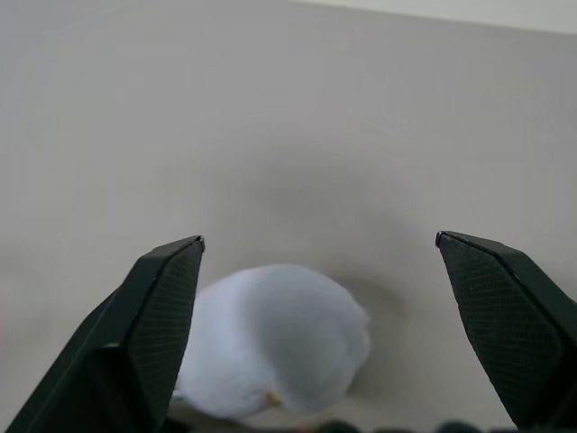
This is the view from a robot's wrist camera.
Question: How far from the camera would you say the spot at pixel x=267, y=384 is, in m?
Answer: approximately 0.10 meters

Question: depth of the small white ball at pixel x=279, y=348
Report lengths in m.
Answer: approximately 0.11 meters

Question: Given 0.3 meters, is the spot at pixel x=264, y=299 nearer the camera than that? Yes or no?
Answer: yes

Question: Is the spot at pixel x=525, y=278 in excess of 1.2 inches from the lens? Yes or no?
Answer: yes

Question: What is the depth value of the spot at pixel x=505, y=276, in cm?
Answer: approximately 7 centimeters

